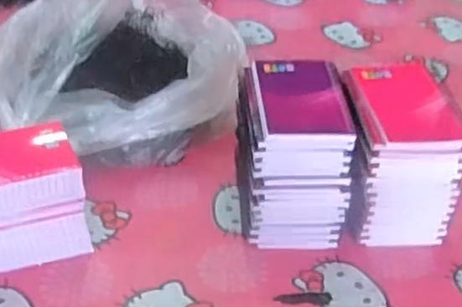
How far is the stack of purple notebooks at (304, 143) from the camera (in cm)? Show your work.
Opposite edges: (296, 60), (296, 249)
Real span ≈ 18.8 cm
Span in pixels = 249 - 60 = 189 px
Focal length ≈ 650 px
Depth = focal length * real span / span in pixels = 650 * 18.8 / 189 = 64.7 cm
